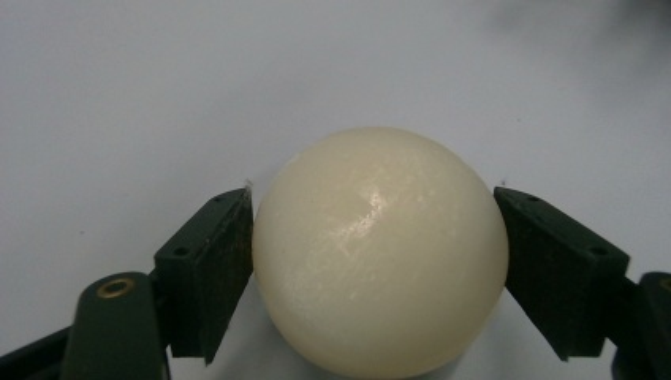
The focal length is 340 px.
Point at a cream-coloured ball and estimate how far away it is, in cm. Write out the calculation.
Location: (380, 239)
Endpoints: (253, 252), (507, 252)
Size in pixels = 507 - 253 = 254 px
Physical size ≈ 6.0 cm
Distance = focal length * physical size / size in pixels = 340 * 6.0 / 254 = 8.0 cm
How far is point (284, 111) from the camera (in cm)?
14.5
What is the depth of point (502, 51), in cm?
16.3
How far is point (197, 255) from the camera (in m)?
0.07
